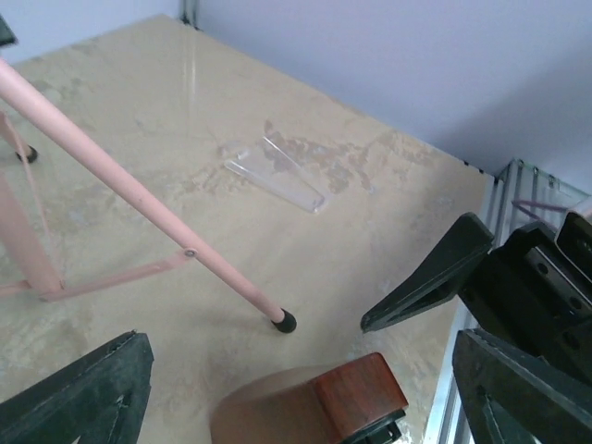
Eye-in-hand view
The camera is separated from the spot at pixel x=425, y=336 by 40 cm.
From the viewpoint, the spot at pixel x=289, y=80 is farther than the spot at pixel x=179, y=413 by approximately 38 cm.
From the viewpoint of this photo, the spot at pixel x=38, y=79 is 52 cm away.
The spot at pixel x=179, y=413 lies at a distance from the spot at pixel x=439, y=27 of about 64 cm.
